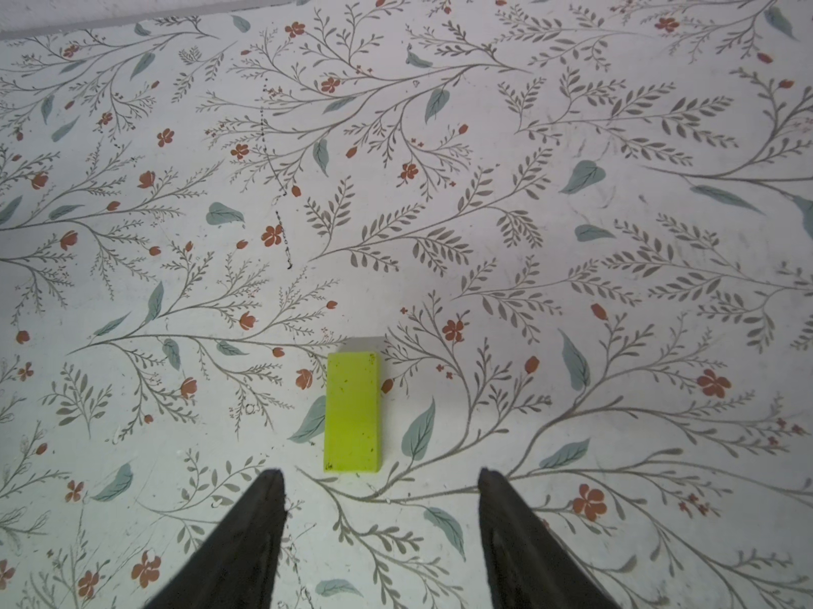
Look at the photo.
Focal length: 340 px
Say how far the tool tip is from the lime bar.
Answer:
9.5cm
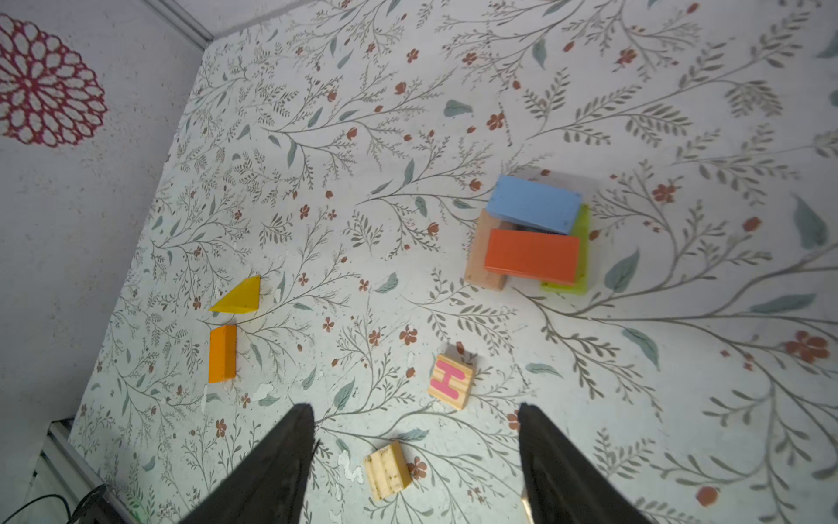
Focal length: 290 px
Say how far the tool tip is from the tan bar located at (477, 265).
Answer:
15.5cm
